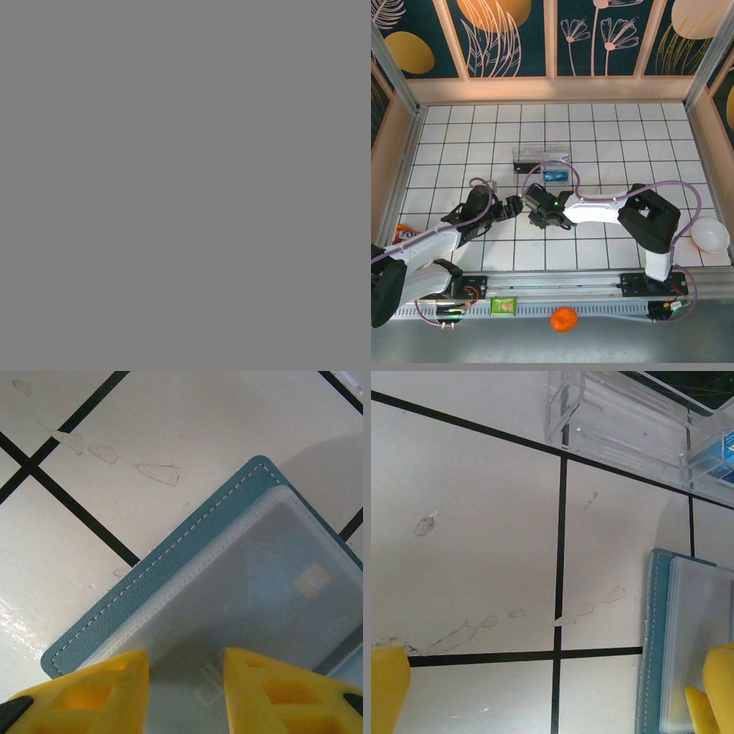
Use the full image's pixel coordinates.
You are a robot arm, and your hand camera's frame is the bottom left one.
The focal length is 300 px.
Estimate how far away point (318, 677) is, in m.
0.070
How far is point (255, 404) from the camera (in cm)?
10.8
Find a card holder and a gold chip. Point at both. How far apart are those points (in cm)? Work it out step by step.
Card holder: pixel (163, 560), depth ≈ 10.0 cm
Gold chip: pixel (311, 579), depth ≈ 10.0 cm
Gap across the image ≈ 5.0 cm
Depth gap = 10.0 - 10.0 = 0.0 cm
Straight-line distance = √(gap across the image² + depth gap²) = √(5.0² + 0.0²) = 5.0 cm
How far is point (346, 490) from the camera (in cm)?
11.0
